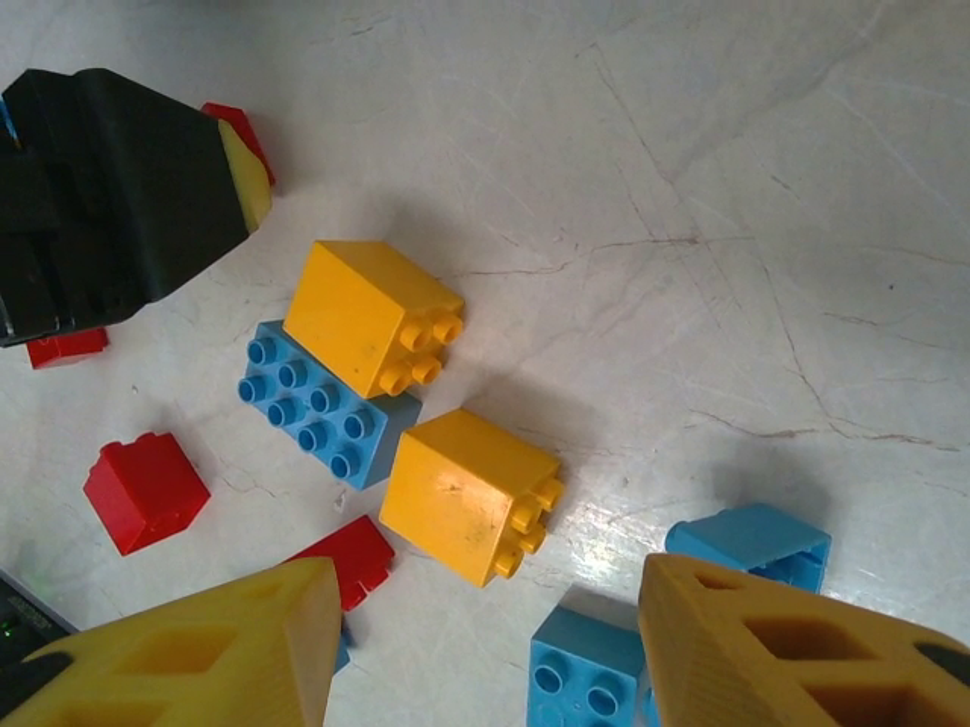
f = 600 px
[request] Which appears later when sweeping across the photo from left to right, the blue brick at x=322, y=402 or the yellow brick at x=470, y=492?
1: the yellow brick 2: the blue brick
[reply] 1
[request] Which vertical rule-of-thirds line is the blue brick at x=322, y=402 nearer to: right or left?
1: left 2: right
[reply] 1
